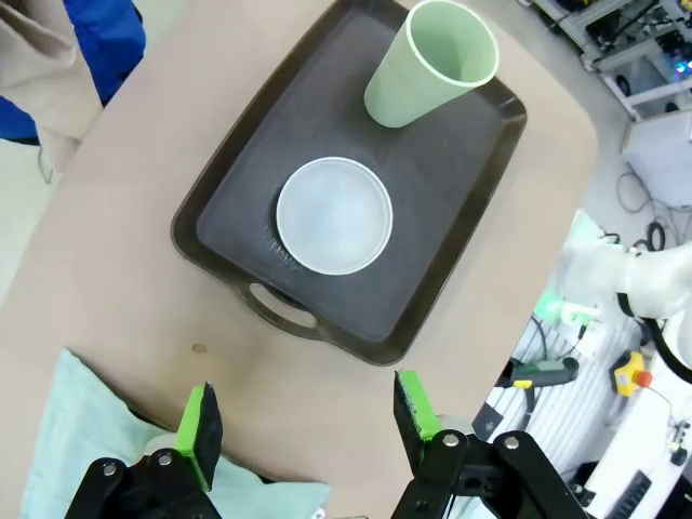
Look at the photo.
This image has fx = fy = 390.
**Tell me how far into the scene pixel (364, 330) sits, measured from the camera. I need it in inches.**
around 17.3 in

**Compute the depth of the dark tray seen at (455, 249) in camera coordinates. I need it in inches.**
around 17.5 in

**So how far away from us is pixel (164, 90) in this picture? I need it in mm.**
around 382 mm

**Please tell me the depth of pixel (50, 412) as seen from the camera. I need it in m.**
around 0.358 m

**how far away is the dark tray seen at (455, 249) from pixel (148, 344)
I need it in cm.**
around 36.5 cm

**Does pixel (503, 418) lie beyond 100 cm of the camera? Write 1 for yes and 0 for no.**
0

